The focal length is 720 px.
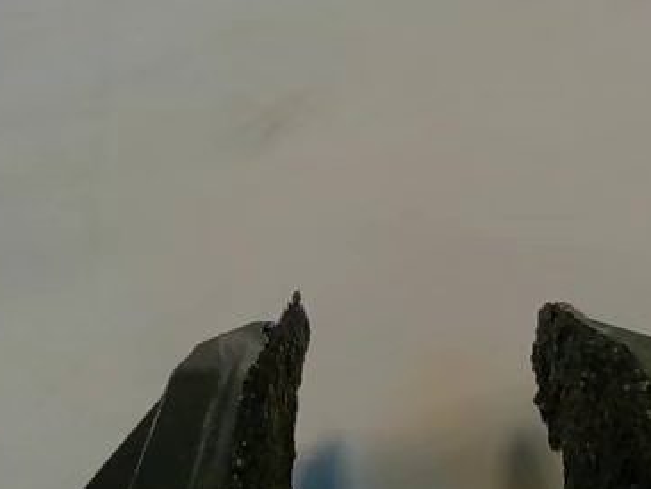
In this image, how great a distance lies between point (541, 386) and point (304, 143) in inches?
4.76

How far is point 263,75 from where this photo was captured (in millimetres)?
239

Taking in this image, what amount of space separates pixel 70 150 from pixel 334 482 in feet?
0.50

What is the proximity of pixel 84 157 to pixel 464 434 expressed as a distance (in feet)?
0.52

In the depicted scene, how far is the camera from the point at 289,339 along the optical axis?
0.323ft

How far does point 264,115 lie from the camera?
0.743 ft

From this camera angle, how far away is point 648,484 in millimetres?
68

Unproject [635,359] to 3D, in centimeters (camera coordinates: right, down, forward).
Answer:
(3.3, 1.2, 7.6)

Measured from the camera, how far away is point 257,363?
81 millimetres

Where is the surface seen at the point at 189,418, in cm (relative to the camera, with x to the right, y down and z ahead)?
(-1.3, 1.7, 7.1)

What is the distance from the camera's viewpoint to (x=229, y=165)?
215 mm

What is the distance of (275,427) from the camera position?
0.285 ft

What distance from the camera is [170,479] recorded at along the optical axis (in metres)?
0.07

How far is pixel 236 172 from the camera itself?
0.695 feet

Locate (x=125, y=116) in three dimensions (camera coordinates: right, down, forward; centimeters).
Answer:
(-6.6, -4.2, 24.6)
